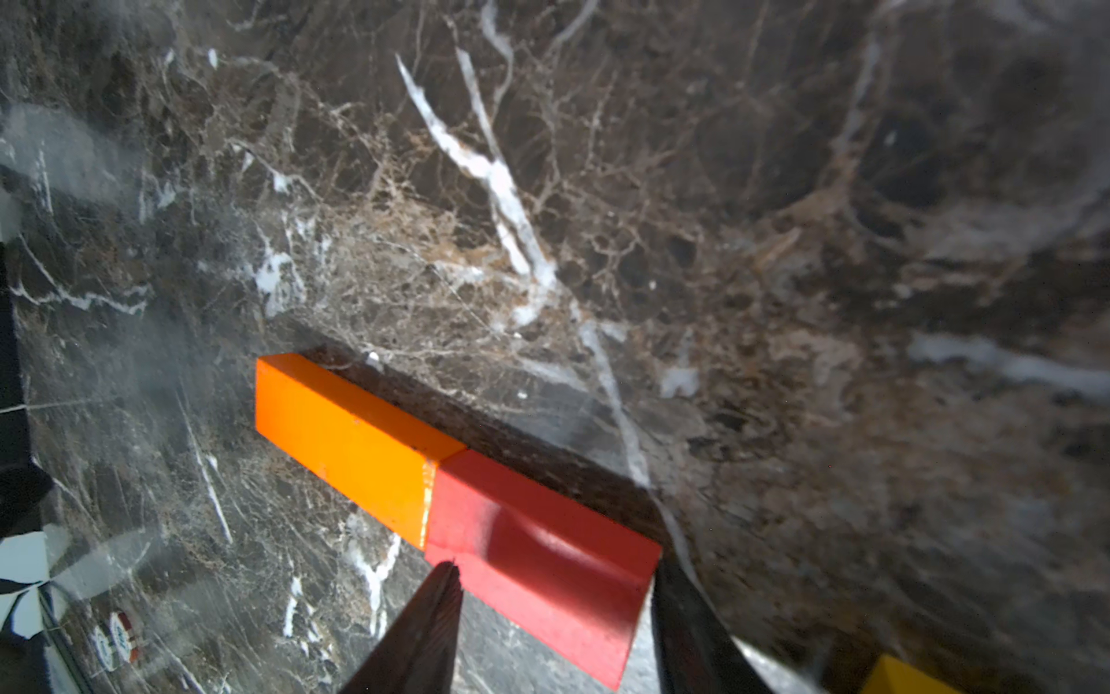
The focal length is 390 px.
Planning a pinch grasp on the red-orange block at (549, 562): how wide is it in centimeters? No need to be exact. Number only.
3
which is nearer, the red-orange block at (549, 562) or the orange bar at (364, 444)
red-orange block
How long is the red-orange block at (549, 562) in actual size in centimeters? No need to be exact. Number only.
6
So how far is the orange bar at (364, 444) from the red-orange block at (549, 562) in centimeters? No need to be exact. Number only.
7
